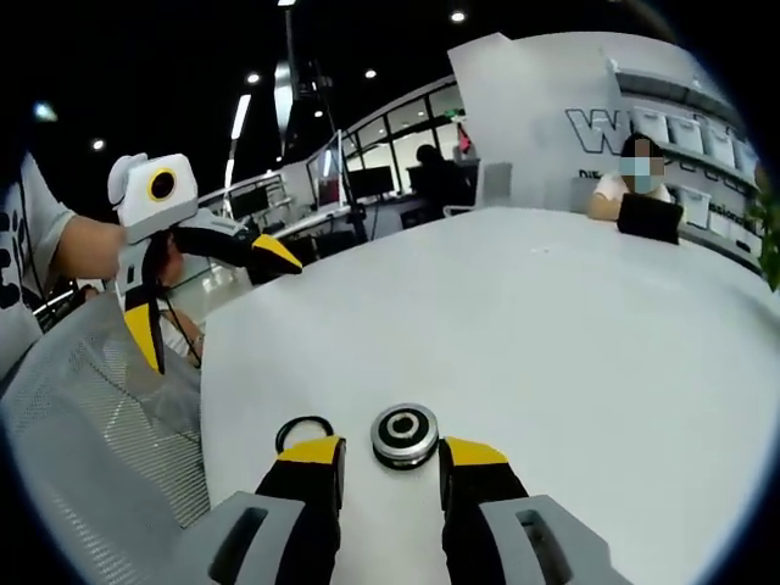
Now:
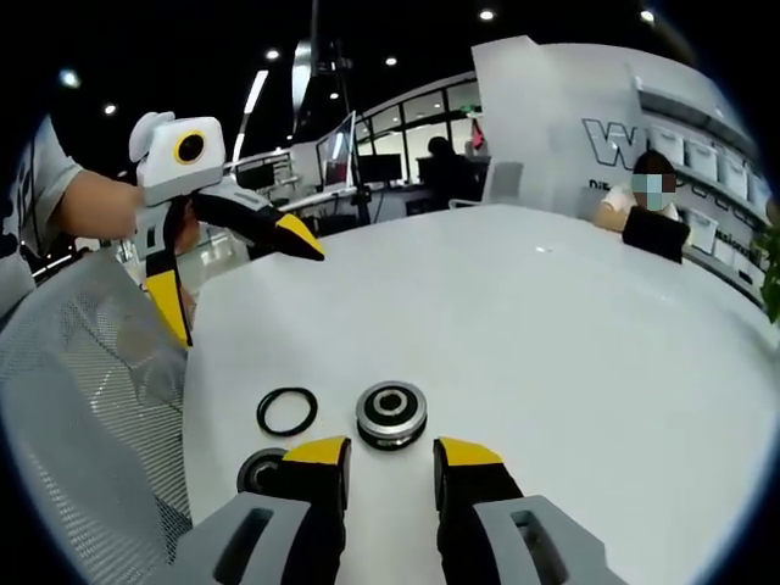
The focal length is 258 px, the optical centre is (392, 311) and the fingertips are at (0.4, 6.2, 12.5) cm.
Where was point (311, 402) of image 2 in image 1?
[327, 429]
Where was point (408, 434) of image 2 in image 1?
[422, 454]
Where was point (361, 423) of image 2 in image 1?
[376, 446]
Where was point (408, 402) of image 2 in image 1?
[420, 424]
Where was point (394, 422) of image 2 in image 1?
[407, 444]
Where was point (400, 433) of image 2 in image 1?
[414, 453]
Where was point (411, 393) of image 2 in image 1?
[422, 414]
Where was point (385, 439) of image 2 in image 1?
[400, 460]
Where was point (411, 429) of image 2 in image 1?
[424, 449]
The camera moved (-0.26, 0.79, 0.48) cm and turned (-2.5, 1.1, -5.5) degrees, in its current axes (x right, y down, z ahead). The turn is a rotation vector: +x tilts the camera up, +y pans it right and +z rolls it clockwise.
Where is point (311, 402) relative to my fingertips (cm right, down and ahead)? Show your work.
Same point in image 1: (327, 429)
Lens distortion: small
Corrected for the turn = (327, 429) rotated by (2.5, -1.1, 5.5) degrees = (313, 409)
Parallax in y = 409 - 402 = 7 px, too small to triangulate
Estimated depth ≈ 17.1 cm
Right of the camera ≈ -5.8 cm
Down from the camera ≈ 6.6 cm
Offset = (right, down, depth) - fingertips = (-5.8, 6.6, 17.1) - (0.4, 6.2, 12.5) = (-6.2, 0.4, 4.6) cm
Would closing now pinch that exact spot? no
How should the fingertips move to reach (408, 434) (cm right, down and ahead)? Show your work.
Same point in image 1: (422, 454)
Lens distortion: too large to triangulate
Estimated depth ≈ 13.4 cm
Right of the camera ≈ 0.9 cm
Down from the camera ≈ 7.0 cm
Offset = (right, down, depth) - fingertips = (0.9, 7.0, 13.4) - (0.4, 6.2, 12.5) = (0.5, 0.8, 0.9) cm
Would closing now pinch that exact spot? maybe
